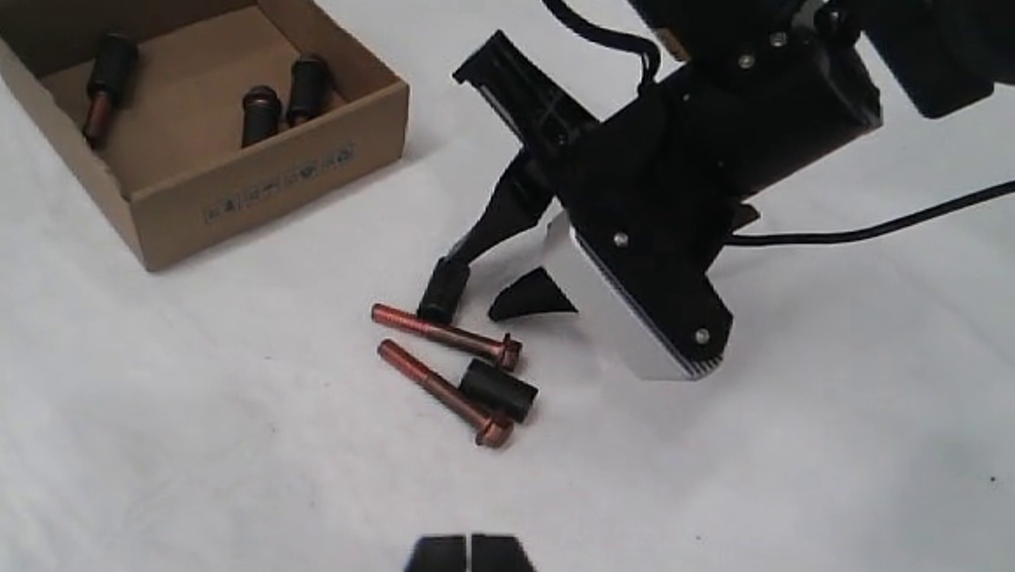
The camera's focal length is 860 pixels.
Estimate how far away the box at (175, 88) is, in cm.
43.4
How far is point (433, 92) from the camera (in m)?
0.50
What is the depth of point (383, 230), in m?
0.45
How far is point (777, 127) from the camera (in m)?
0.27
